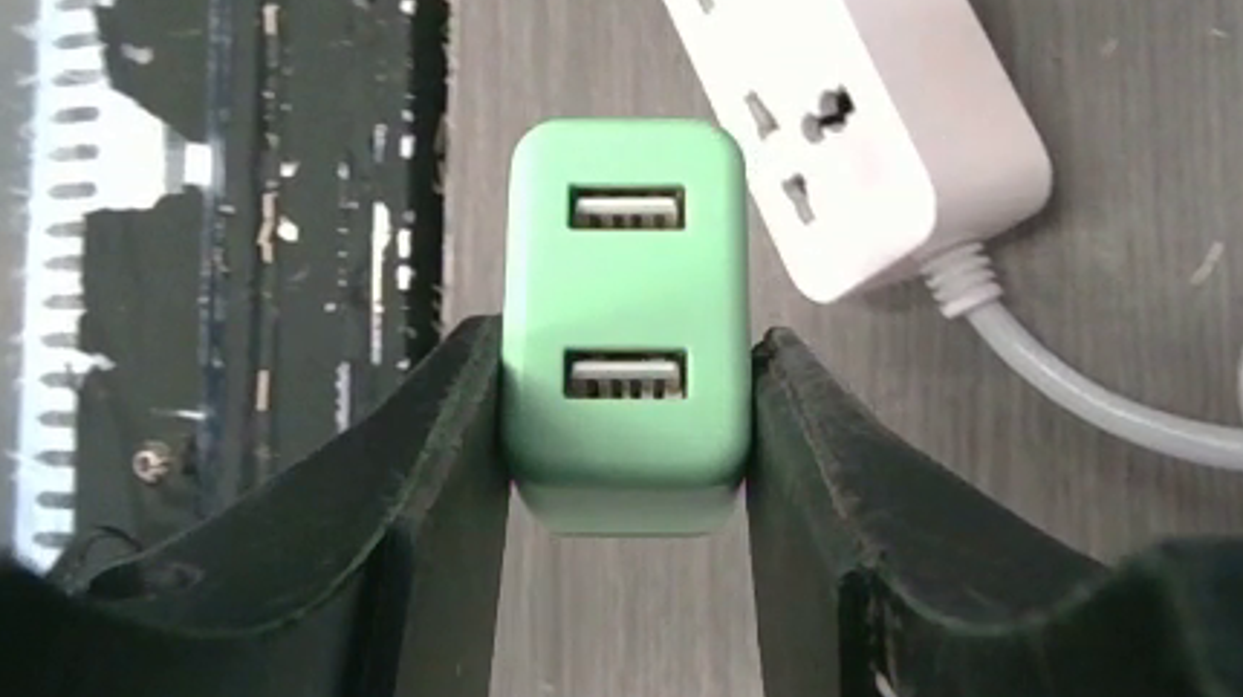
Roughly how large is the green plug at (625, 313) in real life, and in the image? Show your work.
Actual size ~ 4.4 cm
Endpoints: (625, 120), (625, 536)
Apparent size = 536 - 120 = 416 px
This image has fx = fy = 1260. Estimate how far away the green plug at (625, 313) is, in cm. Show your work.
Distance = focal length * actual size / apparent size = 1260 * 4.4 / 416 = 13.3 cm
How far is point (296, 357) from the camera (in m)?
0.326
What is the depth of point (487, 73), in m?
0.315
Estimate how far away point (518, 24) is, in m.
0.313
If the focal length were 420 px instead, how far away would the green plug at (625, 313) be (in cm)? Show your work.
Distance = focal length * actual size / apparent size = 420 * 4.4 / 416 = 4.4 cm
